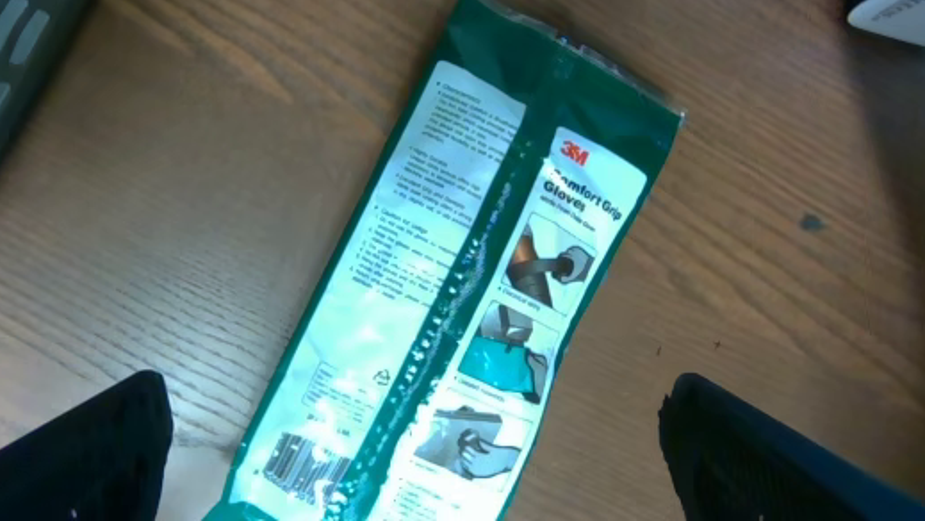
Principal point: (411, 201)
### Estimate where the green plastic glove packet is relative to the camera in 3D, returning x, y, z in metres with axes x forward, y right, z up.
(0.281, -0.010, -0.115)

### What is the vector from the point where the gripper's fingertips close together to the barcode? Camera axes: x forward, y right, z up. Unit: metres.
(0.185, -0.050, -0.097)

